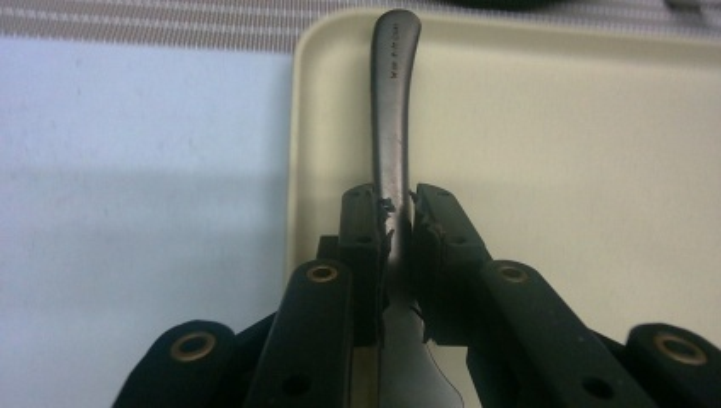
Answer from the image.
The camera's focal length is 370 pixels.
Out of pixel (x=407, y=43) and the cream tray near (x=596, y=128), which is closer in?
Pixel (x=407, y=43) is the nearer one.
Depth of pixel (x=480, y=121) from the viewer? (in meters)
The camera is 0.15 meters from pixel (x=480, y=121).
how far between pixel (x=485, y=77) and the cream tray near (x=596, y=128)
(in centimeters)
Around 5 centimeters, point to point.
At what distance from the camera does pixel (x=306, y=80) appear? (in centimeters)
Its depth is about 14 centimeters.
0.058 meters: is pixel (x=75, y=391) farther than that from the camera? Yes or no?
yes
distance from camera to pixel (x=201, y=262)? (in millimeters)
Around 115 millimeters.
